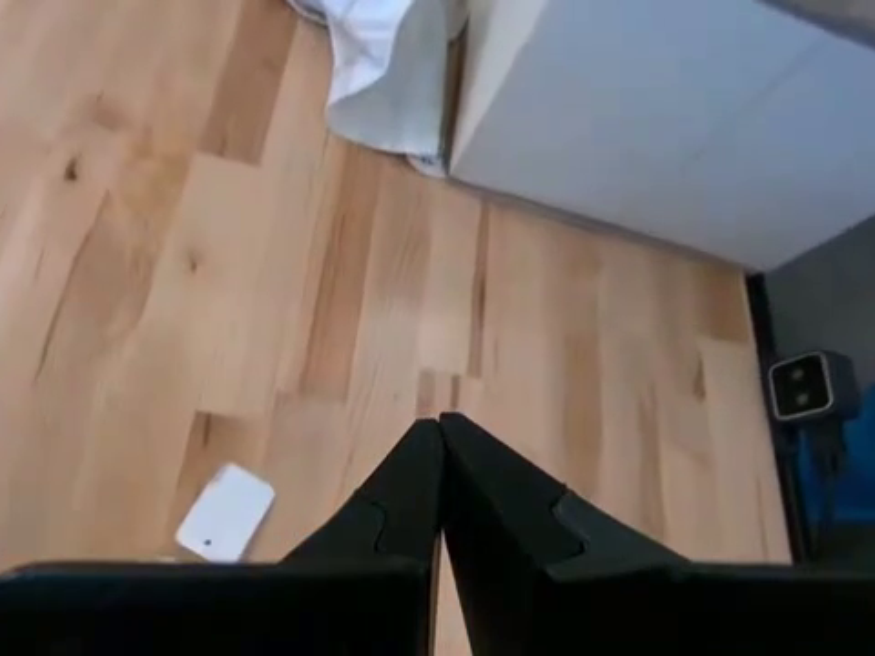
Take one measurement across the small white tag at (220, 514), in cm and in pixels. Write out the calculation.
True span ≈ 3.8 cm
Endpoints: (193, 500), (254, 533)
Apparent span = √((254 - 193)² + (533 - 500)²) = 69 px
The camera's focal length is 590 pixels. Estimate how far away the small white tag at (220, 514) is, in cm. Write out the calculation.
Distance from the camera = focal length × true span / apparent span = 590 × 3.8 / 69 = 32.5 cm
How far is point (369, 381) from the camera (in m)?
0.377
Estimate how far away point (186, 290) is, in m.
0.370
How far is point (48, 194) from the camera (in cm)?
37.1
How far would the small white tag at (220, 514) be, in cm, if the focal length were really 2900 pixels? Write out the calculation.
Distance from the camera = focal length × true span / apparent span = 2900 × 3.8 / 69 = 159.7 cm
